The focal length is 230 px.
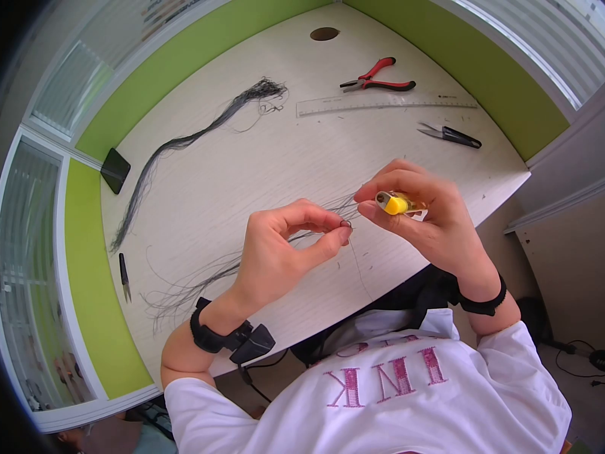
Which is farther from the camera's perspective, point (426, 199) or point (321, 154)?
point (321, 154)

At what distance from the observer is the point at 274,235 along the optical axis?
18.7 cm

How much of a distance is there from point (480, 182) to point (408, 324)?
261mm

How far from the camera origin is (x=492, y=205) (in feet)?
0.807

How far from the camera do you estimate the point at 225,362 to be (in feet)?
0.976

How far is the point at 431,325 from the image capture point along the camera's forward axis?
352 mm

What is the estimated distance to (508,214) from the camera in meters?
0.835

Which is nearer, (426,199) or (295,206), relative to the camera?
(426,199)

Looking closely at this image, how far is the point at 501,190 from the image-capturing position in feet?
0.803

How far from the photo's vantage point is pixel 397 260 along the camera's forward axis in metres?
0.269

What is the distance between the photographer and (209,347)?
223 millimetres

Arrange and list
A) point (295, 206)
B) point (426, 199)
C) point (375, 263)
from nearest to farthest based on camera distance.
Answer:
point (426, 199)
point (295, 206)
point (375, 263)

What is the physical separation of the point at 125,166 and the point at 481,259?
0.653 metres

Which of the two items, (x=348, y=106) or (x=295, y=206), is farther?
(x=348, y=106)

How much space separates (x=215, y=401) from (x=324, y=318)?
178 millimetres

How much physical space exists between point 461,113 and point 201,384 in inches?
21.20

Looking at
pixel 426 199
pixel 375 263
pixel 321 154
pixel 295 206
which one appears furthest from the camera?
pixel 321 154

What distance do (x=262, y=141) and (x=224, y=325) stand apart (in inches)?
10.45

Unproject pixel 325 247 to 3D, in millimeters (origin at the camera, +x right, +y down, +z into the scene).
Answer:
(18, 16, 181)

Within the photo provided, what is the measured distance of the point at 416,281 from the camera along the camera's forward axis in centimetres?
42.8

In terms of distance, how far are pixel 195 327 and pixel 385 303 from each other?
0.359 meters

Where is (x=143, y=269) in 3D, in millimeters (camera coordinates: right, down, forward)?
(-302, 80, 359)

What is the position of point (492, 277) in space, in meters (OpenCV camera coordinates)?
(0.181, 0.050, 0.165)
